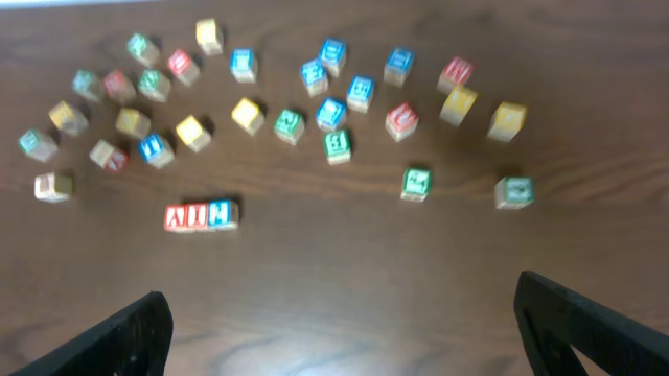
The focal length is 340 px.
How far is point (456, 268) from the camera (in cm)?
40.9
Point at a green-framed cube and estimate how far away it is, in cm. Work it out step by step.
Pixel: (416, 182)
Edge pixels: (402, 183), (430, 187)
Size in pixels = √((430 - 402)² + (187 - 183)²) = 28 px
True size ≈ 3.3 cm
Depth = focal length · true size / size in pixels = 340 · 3.3 / 28 = 40.1 cm
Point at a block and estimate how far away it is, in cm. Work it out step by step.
Pixel: (514, 191)
Edge pixels: (514, 177), (514, 208)
Size in pixels = 208 - 177 = 31 px
True size ≈ 3.7 cm
Depth = focal length · true size / size in pixels = 340 · 3.7 / 31 = 40.6 cm
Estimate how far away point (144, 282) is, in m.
0.46
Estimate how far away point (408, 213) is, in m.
0.43
